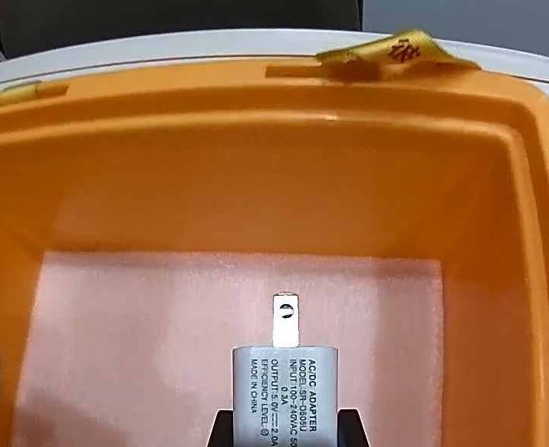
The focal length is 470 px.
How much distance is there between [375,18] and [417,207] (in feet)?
2.266

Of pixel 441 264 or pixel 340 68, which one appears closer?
pixel 340 68

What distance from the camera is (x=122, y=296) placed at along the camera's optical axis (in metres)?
0.275

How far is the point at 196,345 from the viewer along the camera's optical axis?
0.256 meters

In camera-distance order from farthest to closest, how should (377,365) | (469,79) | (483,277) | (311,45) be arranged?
1. (311,45)
2. (377,365)
3. (483,277)
4. (469,79)

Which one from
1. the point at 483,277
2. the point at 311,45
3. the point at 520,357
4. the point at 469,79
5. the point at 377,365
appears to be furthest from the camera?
the point at 311,45

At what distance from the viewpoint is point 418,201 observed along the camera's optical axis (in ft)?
0.671

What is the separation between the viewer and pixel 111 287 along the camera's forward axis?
0.279 m

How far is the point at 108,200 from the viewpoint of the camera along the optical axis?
22.8 cm

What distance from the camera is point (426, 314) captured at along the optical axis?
247mm

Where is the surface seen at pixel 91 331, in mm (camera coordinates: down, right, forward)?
(62, -112, 268)

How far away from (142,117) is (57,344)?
167 millimetres

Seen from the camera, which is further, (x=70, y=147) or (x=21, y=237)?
(x=21, y=237)

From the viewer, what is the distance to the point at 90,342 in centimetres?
26.5

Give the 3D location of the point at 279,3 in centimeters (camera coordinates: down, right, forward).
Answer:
(-21.6, 0.4, 42.7)

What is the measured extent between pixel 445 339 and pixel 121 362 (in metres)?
0.184

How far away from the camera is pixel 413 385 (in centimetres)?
23.2

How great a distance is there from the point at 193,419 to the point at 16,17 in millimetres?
464

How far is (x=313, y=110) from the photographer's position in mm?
168

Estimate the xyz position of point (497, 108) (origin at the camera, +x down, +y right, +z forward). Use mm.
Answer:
(-44, 79, 154)

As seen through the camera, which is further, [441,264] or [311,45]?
[311,45]

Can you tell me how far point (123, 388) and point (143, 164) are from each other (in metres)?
0.132

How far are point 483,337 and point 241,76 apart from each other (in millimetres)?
136
